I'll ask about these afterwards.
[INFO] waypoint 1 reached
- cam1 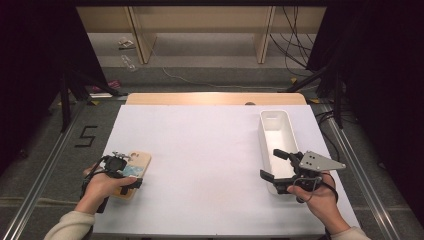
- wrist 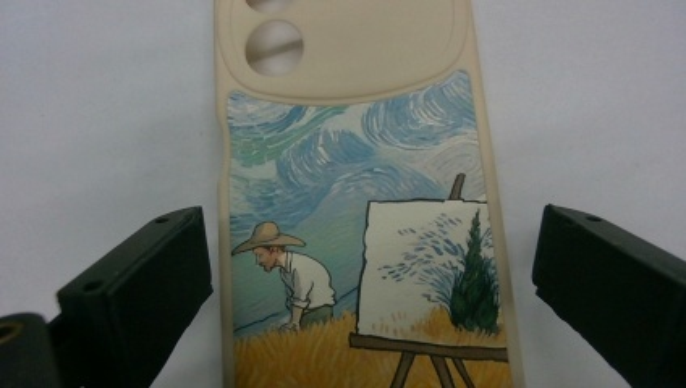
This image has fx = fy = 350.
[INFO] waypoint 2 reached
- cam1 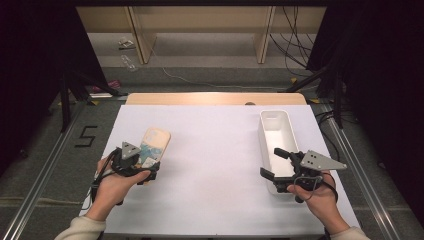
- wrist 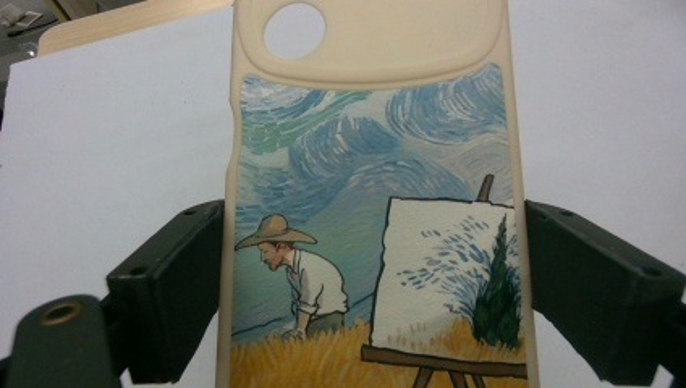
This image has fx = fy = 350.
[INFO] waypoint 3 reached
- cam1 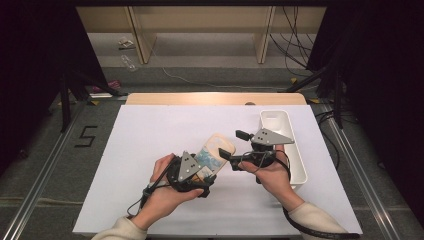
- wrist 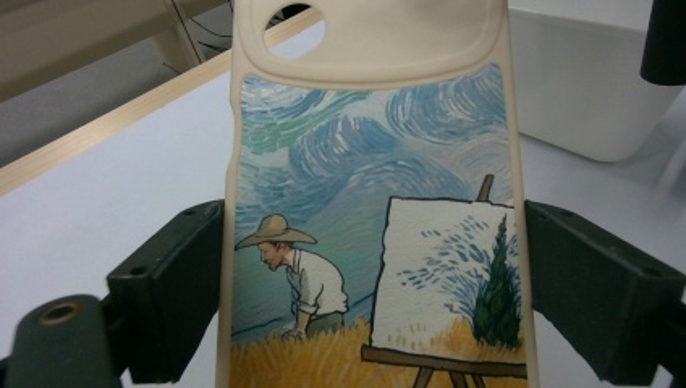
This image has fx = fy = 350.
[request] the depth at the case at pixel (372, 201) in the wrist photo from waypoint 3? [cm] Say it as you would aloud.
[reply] eight centimetres
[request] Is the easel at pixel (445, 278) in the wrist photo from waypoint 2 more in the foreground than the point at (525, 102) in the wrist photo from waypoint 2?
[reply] yes
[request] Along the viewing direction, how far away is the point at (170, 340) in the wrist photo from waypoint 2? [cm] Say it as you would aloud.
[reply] seven centimetres
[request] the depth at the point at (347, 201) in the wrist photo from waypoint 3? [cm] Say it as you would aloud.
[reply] eight centimetres
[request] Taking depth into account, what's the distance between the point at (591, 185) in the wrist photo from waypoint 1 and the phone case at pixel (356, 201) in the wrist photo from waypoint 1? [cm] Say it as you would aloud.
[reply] seven centimetres
